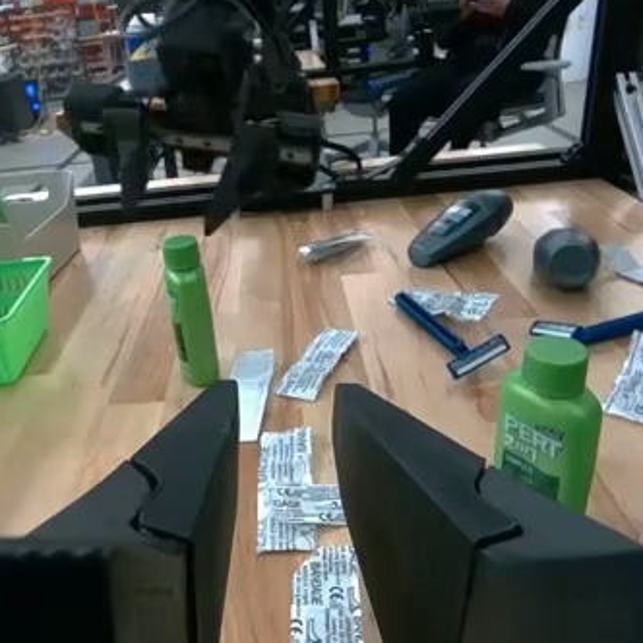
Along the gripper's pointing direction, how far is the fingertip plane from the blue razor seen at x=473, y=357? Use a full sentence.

The fingertips would come level with the blue razor seen at x=473, y=357 after a forward move of 26.2 cm.

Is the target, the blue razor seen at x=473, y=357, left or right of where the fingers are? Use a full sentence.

With respect to the fingers, the blue razor seen at x=473, y=357 is located on the right.

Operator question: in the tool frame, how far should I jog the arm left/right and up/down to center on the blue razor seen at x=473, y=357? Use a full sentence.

To line the gripper up with the blue razor seen at x=473, y=357 in its own frame, it should move 14.1 cm right and 10.5 cm down.

